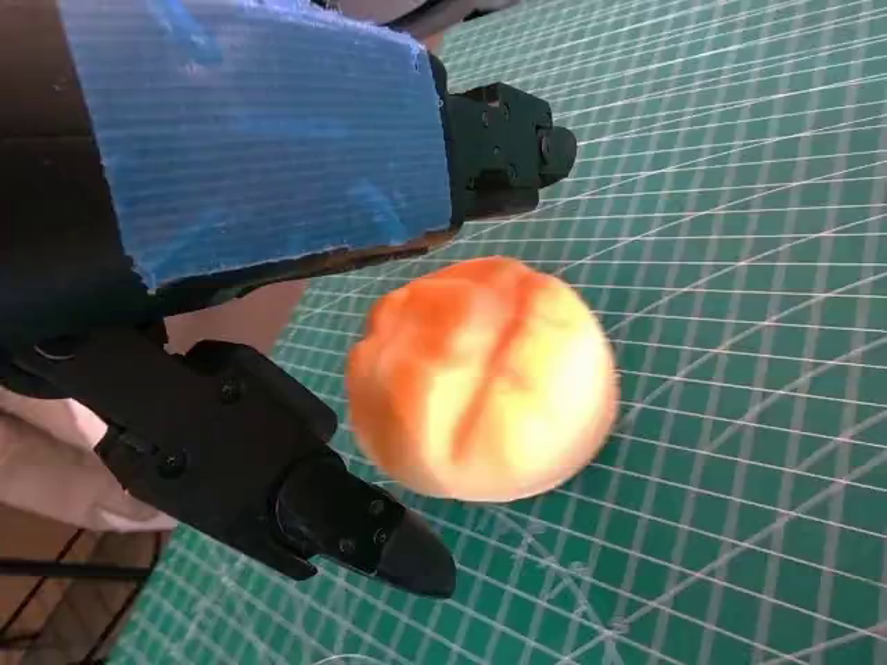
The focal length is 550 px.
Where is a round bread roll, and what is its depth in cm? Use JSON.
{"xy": [481, 370], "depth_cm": 13.4}
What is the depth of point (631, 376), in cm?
15.9
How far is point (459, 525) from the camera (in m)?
0.164
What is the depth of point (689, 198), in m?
0.179
